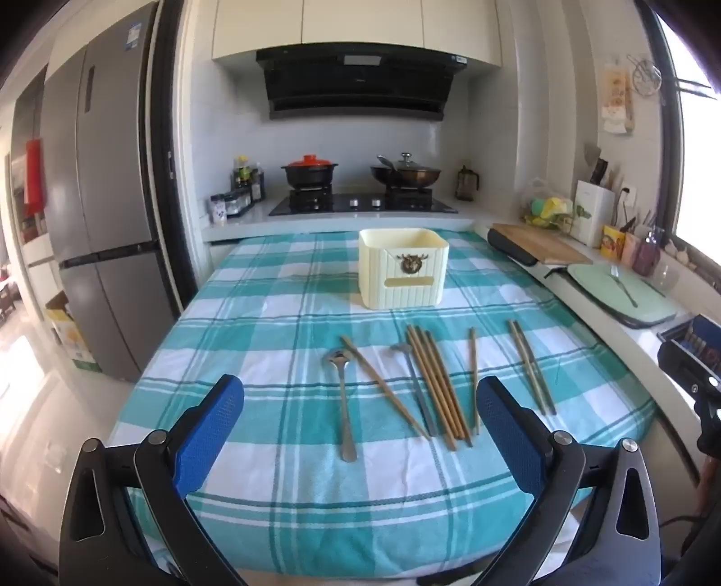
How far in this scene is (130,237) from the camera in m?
0.804

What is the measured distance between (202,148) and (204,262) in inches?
17.85

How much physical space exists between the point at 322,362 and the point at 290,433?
0.134m

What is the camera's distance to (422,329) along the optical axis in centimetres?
48.1

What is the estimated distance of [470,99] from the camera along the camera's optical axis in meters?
1.175

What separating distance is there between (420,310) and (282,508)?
0.421 m

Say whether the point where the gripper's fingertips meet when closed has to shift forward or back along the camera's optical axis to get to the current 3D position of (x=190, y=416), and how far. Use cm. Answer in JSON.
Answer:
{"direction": "back", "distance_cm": 5.5}

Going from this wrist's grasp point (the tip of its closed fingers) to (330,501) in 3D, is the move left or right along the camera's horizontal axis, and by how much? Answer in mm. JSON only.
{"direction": "left", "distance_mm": 28}

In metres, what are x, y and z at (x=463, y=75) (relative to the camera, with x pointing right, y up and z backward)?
(0.593, 1.248, -1.105)

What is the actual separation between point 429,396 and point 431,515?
16.7 cm

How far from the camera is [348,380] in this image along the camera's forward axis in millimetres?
378

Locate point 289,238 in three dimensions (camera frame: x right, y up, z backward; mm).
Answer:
(-233, 204, -912)

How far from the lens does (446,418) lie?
12.39 inches

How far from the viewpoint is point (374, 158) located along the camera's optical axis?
1.360m

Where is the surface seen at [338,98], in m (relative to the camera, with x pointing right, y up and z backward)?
(-0.096, 0.961, -1.091)

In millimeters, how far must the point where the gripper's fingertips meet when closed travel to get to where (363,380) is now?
262

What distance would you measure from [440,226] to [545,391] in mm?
763

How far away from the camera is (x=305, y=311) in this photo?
0.531 metres

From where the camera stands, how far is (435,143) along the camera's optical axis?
1330 mm

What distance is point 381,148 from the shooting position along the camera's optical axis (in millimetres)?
1333

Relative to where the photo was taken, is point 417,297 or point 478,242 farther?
point 478,242

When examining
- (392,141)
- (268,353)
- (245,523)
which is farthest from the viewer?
(392,141)

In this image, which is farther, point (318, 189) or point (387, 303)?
point (318, 189)

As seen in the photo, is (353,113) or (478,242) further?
(353,113)

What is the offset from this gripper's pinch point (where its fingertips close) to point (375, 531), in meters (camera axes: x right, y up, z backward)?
(0.017, -0.184, -0.063)

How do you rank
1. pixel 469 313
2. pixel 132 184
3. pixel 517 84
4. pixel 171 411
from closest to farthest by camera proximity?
pixel 171 411 → pixel 469 313 → pixel 132 184 → pixel 517 84

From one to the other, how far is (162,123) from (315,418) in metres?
0.983
